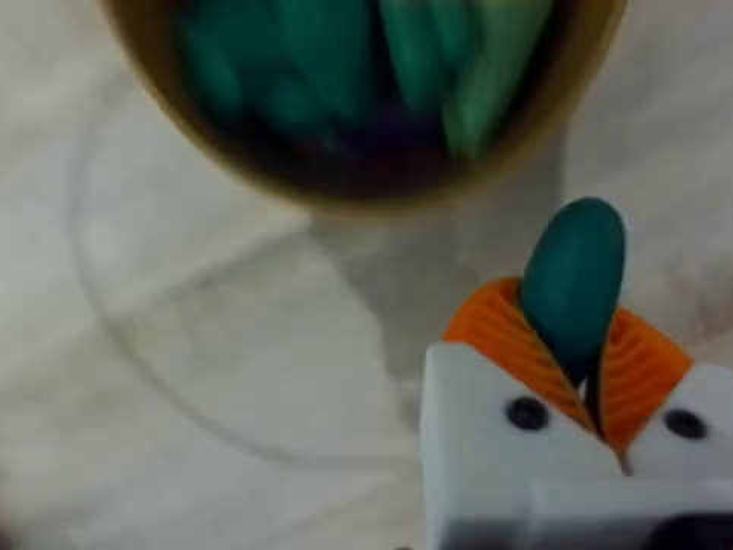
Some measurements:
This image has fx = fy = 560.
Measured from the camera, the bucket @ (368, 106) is 163 mm away.
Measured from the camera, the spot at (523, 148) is 151 mm away.
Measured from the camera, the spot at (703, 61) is 227 mm away.
